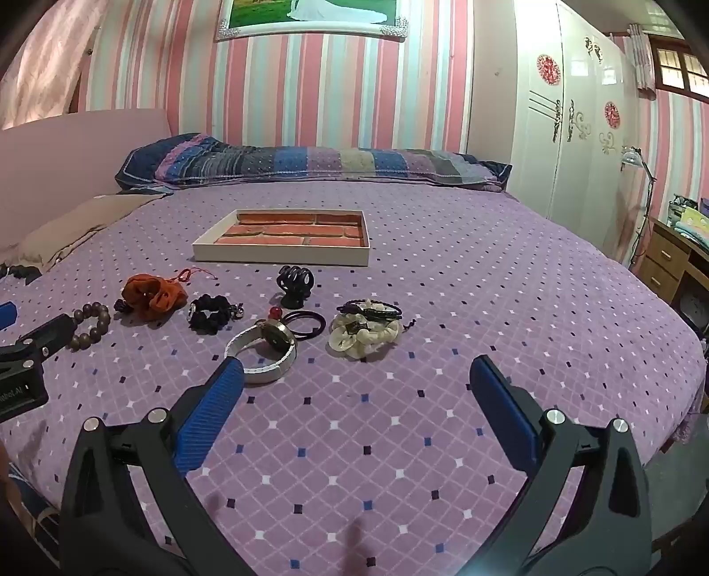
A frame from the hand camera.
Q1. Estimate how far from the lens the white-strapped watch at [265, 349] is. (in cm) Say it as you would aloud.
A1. twenty-nine centimetres

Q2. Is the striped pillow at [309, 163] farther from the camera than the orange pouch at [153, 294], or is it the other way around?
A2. the striped pillow

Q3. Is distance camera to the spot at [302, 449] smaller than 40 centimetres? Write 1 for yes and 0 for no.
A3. 1

